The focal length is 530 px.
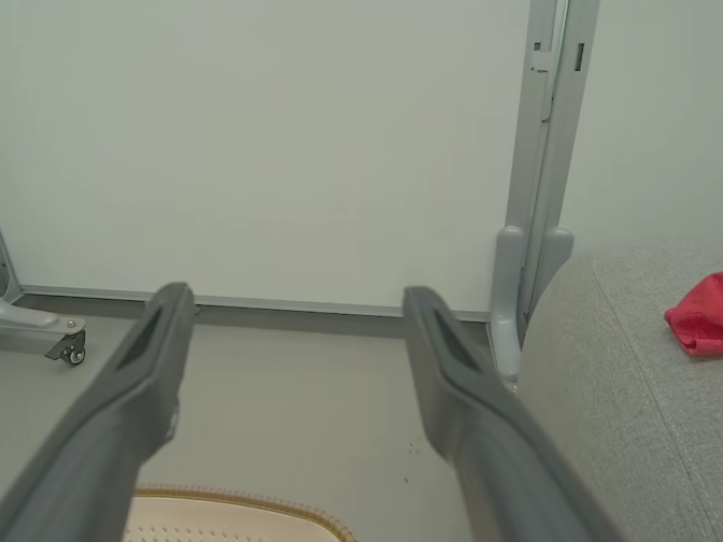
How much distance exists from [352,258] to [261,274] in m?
0.17

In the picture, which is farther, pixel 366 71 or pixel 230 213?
pixel 230 213

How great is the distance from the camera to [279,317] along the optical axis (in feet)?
3.57

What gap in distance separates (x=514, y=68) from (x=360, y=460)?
0.59 meters

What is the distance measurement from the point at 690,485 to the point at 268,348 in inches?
30.38

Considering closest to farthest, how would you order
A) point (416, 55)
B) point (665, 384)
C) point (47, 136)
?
point (665, 384) < point (416, 55) < point (47, 136)

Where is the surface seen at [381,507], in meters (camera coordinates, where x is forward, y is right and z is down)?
(0.687, 0.027, 0.313)

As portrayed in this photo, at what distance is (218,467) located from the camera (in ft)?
2.42

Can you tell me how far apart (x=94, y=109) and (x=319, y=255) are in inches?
18.35

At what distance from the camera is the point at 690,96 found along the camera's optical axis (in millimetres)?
764

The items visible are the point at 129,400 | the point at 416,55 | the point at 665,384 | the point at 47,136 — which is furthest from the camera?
the point at 47,136

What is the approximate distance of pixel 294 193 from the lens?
0.89 metres

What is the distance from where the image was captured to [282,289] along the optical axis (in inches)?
38.29

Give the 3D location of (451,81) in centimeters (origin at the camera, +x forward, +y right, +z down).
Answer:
(78.9, 12.6, -27.2)

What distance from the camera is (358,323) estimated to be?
1075 millimetres

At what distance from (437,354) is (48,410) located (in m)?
0.94

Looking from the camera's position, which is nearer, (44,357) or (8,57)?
(8,57)

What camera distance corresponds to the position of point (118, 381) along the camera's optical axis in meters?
0.08

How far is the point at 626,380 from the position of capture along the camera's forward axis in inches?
16.09

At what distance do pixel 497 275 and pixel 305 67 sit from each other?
0.45m

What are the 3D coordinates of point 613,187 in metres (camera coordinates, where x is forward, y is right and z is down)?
(0.829, 0.365, -0.121)

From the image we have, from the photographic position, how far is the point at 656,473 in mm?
337

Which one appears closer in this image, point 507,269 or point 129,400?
point 129,400
